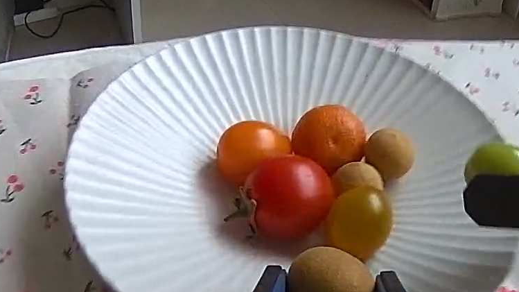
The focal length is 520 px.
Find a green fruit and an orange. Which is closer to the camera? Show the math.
Green fruit: pixel (497, 159), depth ≈ 17.8 cm
Orange: pixel (328, 134), depth ≈ 24.8 cm
Depths: 17.8 < 24.8
Closer to the camera: green fruit
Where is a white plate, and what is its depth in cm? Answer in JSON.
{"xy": [147, 200], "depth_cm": 21.6}
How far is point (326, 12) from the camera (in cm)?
115.4
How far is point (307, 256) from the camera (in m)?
0.15
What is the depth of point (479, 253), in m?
0.21
